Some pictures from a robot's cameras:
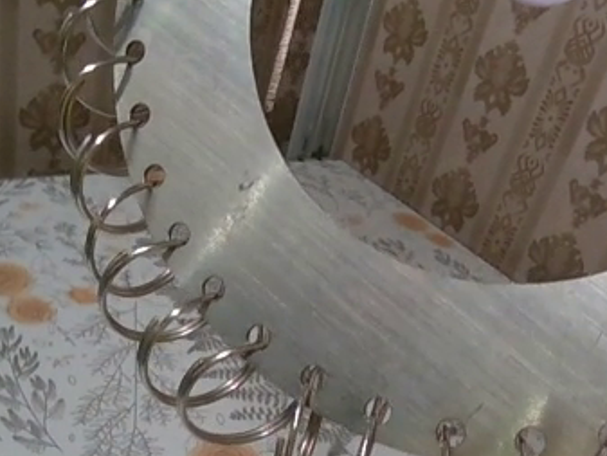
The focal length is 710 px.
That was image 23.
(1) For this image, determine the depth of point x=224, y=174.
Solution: It's 4.7 inches away.
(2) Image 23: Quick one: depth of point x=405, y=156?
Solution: 32.4 inches from the camera.
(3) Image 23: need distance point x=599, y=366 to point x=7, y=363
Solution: roughly 15.6 inches
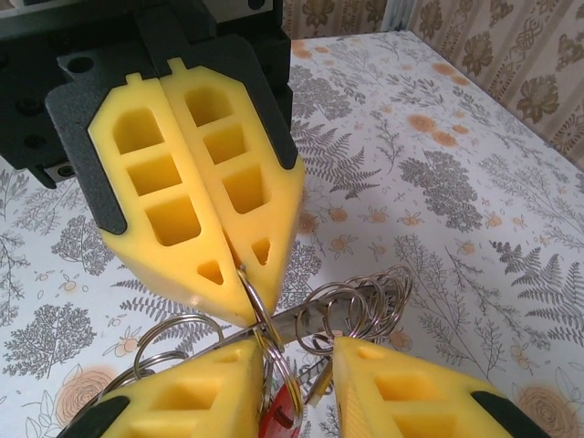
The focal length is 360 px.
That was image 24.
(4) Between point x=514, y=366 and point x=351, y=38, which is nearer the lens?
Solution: Point x=514, y=366, I think.
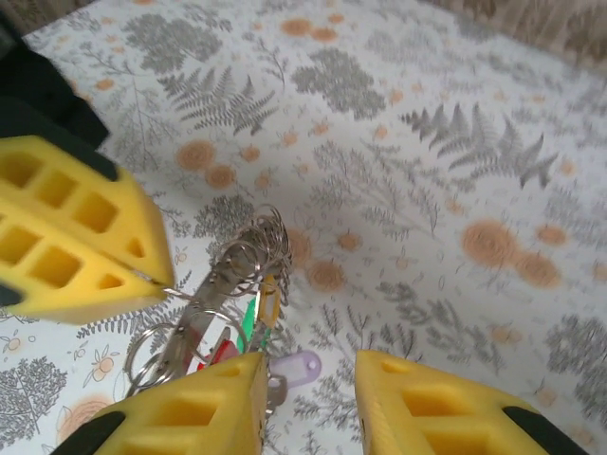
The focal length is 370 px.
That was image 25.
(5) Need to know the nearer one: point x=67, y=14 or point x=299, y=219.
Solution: Point x=299, y=219 is closer.
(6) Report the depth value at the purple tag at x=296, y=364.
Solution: I'd say 10.8 inches.
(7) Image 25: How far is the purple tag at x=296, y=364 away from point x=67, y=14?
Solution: 23.5 inches
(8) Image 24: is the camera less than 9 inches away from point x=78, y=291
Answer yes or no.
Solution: no
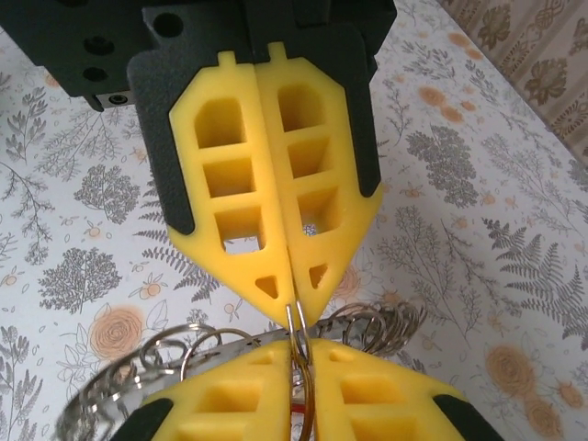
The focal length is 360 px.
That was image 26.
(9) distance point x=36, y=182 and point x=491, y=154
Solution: 20.7 inches
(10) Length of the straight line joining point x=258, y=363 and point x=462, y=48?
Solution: Around 26.6 inches.
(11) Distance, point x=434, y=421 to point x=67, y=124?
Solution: 17.7 inches or so.
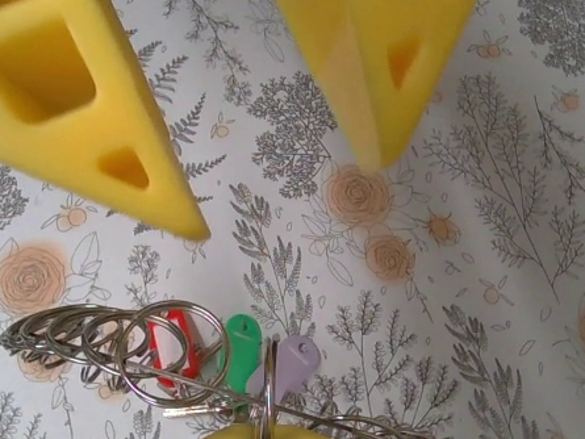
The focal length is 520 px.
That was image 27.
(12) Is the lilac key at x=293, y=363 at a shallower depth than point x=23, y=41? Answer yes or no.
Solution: no
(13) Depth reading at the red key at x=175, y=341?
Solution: That's 10.6 inches.
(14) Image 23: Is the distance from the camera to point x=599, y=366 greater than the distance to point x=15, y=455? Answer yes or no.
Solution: no
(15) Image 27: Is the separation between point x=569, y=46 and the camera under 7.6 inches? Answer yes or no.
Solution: no
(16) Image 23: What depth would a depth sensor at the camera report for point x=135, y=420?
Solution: Around 15.8 inches.
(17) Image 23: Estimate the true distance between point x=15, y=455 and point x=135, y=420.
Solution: About 2.6 inches, straight-line.
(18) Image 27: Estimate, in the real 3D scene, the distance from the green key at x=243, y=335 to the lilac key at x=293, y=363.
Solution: ~1.2 inches
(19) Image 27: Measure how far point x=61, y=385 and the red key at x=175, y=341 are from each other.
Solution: I'd say 2.5 inches.
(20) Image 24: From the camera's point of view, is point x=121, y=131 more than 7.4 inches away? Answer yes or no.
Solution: no
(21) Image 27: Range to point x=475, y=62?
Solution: Approximately 14.2 inches.
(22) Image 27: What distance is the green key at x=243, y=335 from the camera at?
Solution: It's 10.7 inches away.
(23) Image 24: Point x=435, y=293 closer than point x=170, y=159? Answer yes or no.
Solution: no
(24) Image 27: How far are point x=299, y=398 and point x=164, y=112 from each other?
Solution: Approximately 7.3 inches.
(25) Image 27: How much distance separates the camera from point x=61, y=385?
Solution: Around 10.1 inches.
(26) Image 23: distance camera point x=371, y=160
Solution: I'd estimate 34.2 inches.
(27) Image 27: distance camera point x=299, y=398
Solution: Its depth is about 10.7 inches.
